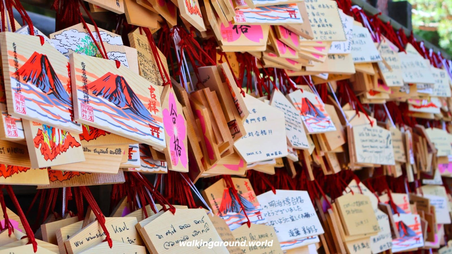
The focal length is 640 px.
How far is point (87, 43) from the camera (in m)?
0.792
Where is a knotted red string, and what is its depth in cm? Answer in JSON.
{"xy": [22, 218], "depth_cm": 73.2}
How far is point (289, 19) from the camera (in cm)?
106.3
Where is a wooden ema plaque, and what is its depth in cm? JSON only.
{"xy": [116, 100], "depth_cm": 74.6}
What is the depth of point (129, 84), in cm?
77.8
